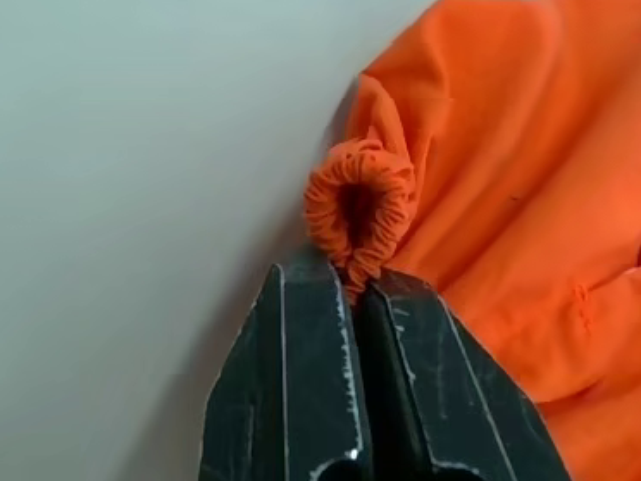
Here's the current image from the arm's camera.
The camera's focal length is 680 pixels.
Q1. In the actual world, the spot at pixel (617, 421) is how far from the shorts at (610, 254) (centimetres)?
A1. 3.0 cm

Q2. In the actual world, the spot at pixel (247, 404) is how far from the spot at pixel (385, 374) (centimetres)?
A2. 1.4 cm

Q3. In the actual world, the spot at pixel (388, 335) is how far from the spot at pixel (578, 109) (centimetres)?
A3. 8.1 cm

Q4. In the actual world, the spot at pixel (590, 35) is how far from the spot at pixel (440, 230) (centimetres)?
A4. 6.0 cm

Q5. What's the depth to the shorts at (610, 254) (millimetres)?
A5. 129 mm

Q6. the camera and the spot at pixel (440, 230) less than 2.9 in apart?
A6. no

